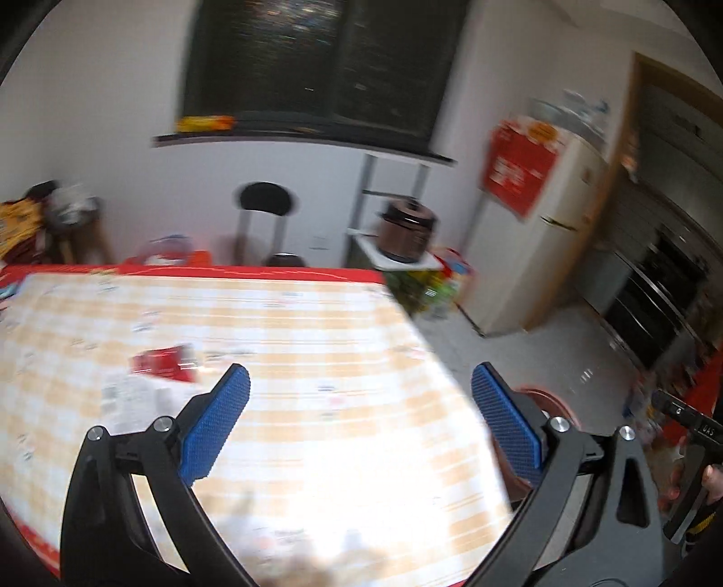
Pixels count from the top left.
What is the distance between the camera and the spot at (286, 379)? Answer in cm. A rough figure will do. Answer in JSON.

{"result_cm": 38}

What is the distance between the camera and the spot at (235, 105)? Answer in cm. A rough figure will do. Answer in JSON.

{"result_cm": 98}

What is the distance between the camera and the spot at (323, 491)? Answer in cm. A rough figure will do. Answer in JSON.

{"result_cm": 26}

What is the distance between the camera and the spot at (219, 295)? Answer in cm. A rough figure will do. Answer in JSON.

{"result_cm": 49}

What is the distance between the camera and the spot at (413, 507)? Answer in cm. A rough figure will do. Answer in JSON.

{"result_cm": 26}

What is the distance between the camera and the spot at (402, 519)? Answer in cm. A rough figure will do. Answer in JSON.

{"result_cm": 25}

